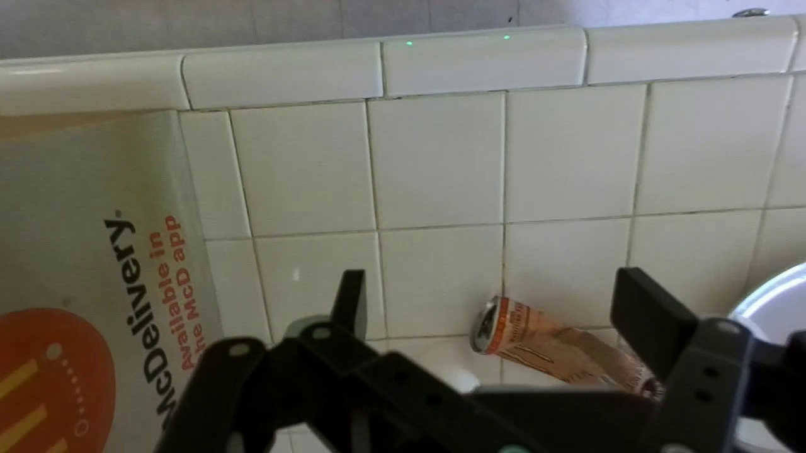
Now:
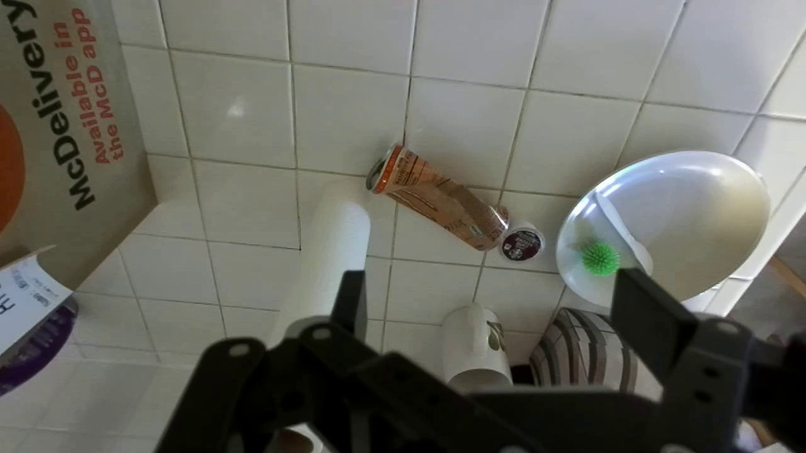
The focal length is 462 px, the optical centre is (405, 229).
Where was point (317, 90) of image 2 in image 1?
[406, 253]
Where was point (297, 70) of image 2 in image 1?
[385, 237]
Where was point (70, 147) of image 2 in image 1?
[160, 360]
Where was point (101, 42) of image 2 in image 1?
[189, 243]
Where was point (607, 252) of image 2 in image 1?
hidden
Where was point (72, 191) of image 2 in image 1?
[159, 409]
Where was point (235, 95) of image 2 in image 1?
[321, 272]
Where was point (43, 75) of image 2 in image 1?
[138, 289]
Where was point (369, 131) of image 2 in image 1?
[464, 286]
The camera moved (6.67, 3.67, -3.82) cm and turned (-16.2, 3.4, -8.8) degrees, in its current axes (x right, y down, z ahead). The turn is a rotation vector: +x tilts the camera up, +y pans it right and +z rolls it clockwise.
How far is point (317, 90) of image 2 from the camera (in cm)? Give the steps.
In image 1: (406, 253)
Lens distortion: small
With the camera's turn undone = (406, 253) rotated by (16.2, -3.4, 8.8) degrees = (385, 119)
Shift in x = 385 - 317 = 68 px
Pixels from centre = 385 - 405 = -20 px
Depth = (focal length * move right - pixels from centre * move ahead) / shift = (462 * 6.67 - (-20) * (-3.82)) / 68 = (3081.54 - 76.4) / 68 = 3005.14 / 68 = 44.2 cm
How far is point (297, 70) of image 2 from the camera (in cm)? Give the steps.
In image 1: (385, 237)
Lens distortion: small
With the camera's turn undone = (385, 237) rotated by (16.2, -3.4, 8.8) degrees = (365, 98)
Shift in x = 365 - 297 = 68 px
Pixels from centre = 365 - 405 = -40 px
Depth = (focal length * move right - pixels from centre * move ahead) / shift = (462 * 6.67 - (-40) * (-3.82)) / 68 = (3081.54 - 152.8) / 68 = 2928.74 / 68 = 43.1 cm
